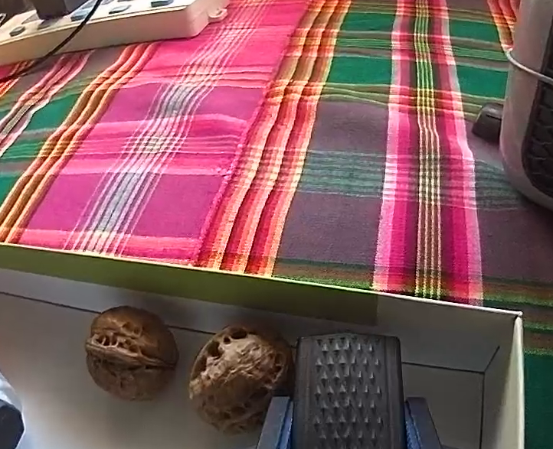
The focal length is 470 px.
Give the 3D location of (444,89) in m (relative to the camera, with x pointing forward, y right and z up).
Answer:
(0.240, 0.089, 0.077)

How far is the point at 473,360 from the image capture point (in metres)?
0.123

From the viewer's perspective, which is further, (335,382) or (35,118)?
(35,118)

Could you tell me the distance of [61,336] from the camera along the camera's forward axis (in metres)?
0.159

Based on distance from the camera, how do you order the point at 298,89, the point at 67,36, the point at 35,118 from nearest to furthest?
1. the point at 298,89
2. the point at 35,118
3. the point at 67,36

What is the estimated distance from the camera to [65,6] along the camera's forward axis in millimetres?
352

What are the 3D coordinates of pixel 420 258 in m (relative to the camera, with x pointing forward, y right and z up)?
(0.163, 0.052, -0.012)

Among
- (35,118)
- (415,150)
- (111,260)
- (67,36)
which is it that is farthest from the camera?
(67,36)

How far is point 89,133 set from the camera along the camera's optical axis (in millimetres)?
252

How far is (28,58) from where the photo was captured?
1.201ft

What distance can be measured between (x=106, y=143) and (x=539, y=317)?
0.220m

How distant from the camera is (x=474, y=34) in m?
0.291

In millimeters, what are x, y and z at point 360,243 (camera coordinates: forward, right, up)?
(171, 31, -7)

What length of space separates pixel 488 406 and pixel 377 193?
3.90 inches

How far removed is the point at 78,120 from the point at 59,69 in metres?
0.106

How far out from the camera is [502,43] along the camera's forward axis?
0.916 ft

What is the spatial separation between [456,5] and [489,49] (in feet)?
0.267

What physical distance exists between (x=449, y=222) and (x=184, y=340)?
4.22 inches

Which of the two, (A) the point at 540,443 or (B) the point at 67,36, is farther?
(B) the point at 67,36

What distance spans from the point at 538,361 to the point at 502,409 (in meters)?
0.040

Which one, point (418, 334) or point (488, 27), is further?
point (488, 27)

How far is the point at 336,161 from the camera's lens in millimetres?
205

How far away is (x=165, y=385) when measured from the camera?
5.50 inches
